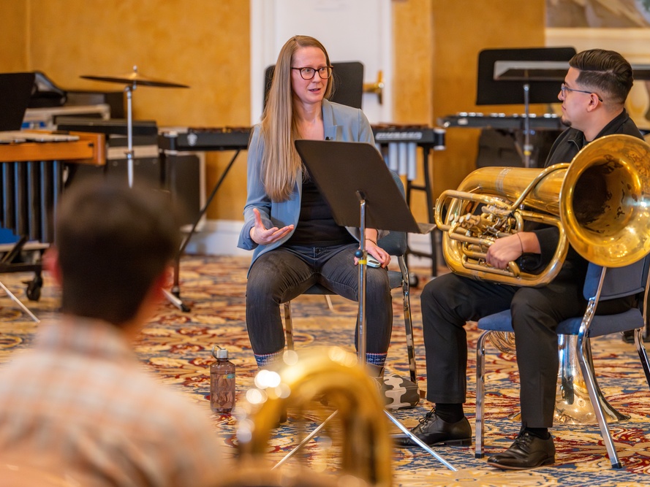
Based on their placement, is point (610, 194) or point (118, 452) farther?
point (610, 194)

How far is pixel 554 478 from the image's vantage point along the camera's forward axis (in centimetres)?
596

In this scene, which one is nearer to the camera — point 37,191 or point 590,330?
point 590,330

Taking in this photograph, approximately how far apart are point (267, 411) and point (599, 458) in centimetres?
398

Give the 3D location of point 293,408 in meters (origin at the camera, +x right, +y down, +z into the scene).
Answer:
(-0.05, 0.24, 2.73)

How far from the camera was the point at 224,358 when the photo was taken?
7378 mm

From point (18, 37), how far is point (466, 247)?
1151 centimetres

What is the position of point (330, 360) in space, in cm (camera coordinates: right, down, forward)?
(1, 17, 268)

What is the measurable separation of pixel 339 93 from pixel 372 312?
3345mm

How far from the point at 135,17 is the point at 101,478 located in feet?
49.1

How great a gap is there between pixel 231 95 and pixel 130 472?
46.9 ft

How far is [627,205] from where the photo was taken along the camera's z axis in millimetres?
6178

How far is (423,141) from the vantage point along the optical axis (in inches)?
485

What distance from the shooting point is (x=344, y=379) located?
268 cm

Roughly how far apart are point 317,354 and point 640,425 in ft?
15.1

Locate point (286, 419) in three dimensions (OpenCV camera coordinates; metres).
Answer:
(-0.15, 0.69, 7.30)

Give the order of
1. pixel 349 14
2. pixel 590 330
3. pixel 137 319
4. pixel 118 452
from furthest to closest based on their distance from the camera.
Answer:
pixel 349 14 → pixel 590 330 → pixel 137 319 → pixel 118 452

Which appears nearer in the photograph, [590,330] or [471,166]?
[590,330]

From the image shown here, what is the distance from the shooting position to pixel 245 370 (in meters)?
8.71

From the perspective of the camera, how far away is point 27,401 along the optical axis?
2.12m

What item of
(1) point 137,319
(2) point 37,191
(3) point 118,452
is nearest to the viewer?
(3) point 118,452

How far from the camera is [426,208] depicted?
1498 centimetres

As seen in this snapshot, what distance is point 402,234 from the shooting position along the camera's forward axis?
25.9 ft
